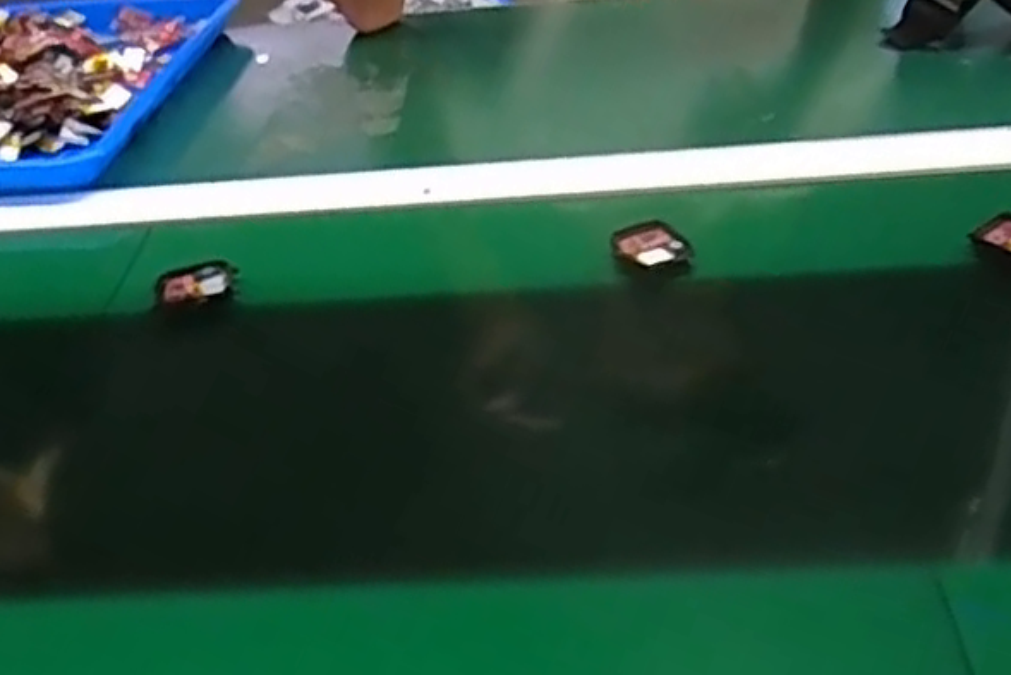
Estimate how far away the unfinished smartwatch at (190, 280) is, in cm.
62.1
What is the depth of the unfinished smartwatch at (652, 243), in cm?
61.0
